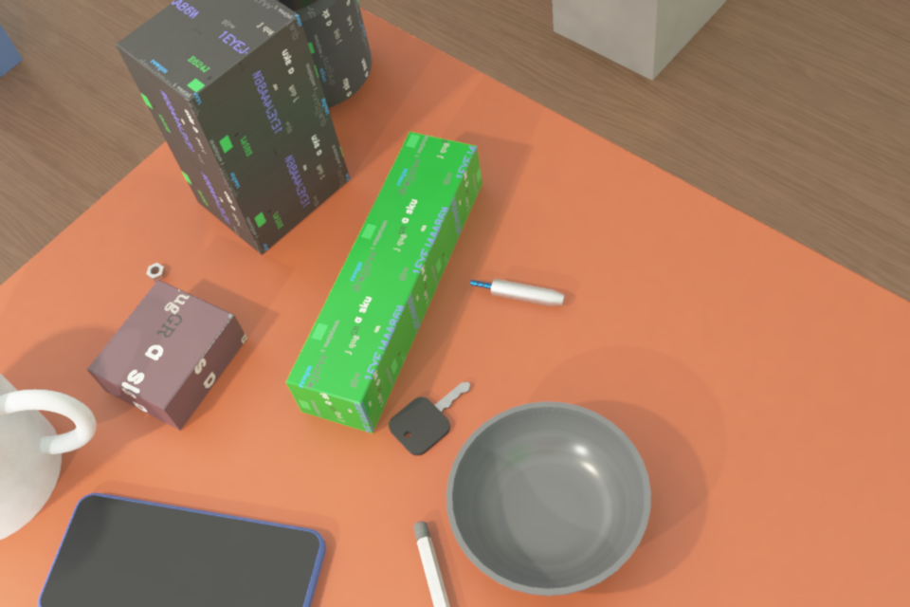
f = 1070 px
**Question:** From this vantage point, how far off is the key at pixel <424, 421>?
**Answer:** roughly 0.584m

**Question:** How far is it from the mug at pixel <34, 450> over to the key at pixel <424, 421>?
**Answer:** roughly 0.208m

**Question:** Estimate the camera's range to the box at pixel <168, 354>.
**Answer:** roughly 0.595m

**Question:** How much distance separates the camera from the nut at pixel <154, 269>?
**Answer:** roughly 0.660m

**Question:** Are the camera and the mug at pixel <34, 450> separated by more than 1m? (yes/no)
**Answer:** no

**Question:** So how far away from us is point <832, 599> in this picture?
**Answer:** roughly 0.513m

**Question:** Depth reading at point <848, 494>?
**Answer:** roughly 0.539m

